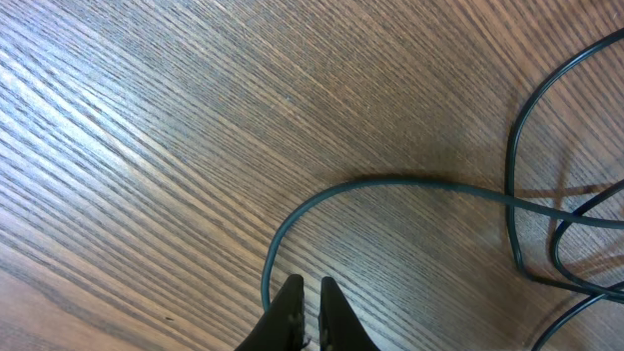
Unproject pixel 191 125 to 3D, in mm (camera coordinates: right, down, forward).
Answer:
(-52, -21, 140)

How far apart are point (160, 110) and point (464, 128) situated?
133 millimetres

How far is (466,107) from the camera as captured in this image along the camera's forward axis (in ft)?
0.47

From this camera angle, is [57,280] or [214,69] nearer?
[214,69]

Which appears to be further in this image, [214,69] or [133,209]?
[133,209]

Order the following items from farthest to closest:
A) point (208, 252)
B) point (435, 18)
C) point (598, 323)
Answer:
point (598, 323) > point (208, 252) > point (435, 18)

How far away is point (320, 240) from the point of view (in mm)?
168

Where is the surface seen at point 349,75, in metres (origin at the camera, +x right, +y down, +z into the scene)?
(0.016, -0.041, 0.134)

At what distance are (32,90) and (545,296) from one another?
0.925ft

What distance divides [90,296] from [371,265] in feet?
0.51

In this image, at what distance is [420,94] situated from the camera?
0.14 meters

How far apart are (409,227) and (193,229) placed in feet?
0.36

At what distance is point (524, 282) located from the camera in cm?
18.6

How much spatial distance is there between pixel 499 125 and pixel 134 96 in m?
0.16

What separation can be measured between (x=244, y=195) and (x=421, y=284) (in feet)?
0.37

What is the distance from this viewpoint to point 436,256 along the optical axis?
0.17m

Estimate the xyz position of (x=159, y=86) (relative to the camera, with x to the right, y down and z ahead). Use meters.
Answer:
(-0.062, -0.036, 0.133)

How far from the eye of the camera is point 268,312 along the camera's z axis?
70 millimetres

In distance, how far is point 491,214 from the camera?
0.17 m

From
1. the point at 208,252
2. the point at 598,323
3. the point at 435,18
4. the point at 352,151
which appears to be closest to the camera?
the point at 435,18

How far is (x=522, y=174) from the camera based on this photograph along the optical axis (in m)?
0.16

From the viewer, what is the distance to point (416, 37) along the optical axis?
5.09 inches

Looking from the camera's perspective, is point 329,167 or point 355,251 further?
point 355,251
